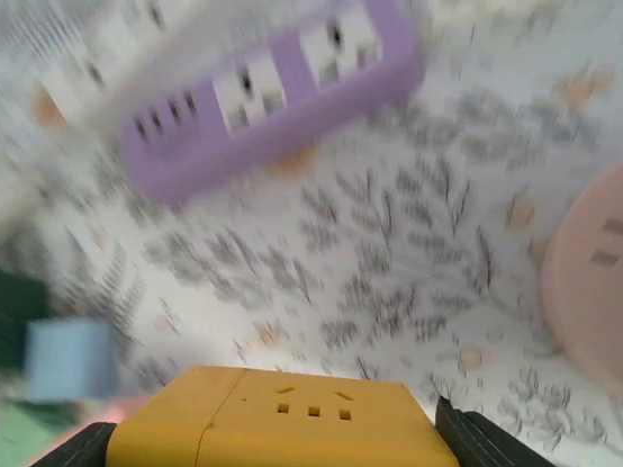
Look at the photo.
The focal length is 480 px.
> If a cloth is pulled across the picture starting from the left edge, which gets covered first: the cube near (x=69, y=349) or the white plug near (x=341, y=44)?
the cube
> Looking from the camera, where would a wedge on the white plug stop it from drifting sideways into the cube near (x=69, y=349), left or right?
left
